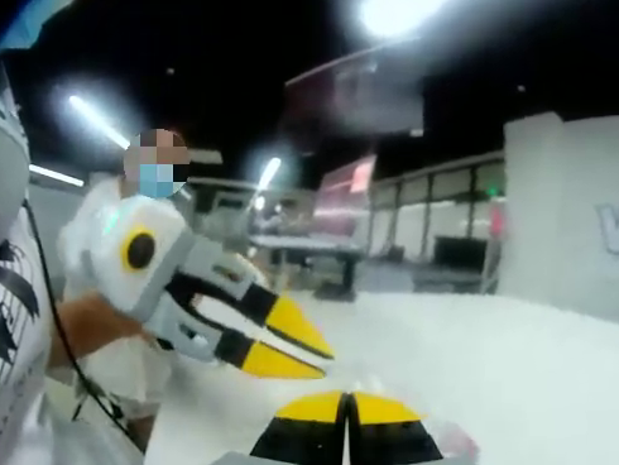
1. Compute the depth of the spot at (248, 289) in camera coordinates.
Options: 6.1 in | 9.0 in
6.1 in
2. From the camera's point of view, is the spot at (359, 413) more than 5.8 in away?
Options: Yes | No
No
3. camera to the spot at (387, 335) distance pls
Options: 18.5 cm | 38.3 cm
38.3 cm
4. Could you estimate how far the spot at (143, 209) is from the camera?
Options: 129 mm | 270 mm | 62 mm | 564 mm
129 mm
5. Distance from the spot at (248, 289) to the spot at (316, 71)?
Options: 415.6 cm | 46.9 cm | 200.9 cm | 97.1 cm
97.1 cm
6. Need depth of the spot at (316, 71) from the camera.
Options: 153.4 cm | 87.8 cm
87.8 cm
